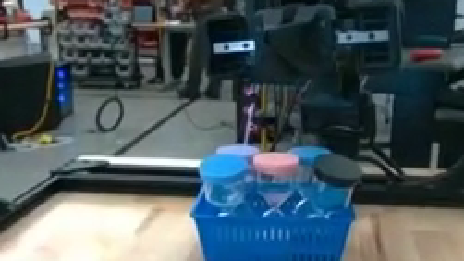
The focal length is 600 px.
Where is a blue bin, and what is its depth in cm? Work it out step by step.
Position in the image: (272, 215)
Endpoints: (199, 231), (344, 242)
Apparent span = √((344 - 199)² + (242 - 231)²) = 145 px
Actual span ≈ 13.5 cm
Depth = focal length · actual span / apparent span = 600 · 13.5 / 145 = 55.9 cm
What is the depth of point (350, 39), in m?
0.553
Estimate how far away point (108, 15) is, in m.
4.880
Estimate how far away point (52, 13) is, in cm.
484.8
